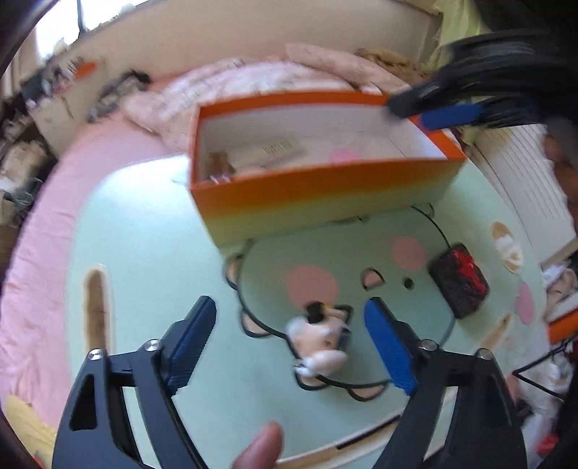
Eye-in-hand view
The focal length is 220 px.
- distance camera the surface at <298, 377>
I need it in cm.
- 12.5 centimetres
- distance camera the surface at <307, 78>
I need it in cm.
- 36.0 centimetres
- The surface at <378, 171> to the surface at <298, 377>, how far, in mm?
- 150 millimetres
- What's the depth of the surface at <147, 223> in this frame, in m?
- 0.180 metres
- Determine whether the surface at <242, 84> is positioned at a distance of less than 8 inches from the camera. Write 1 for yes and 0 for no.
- 0
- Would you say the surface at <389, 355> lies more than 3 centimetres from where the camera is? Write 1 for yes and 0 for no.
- 1
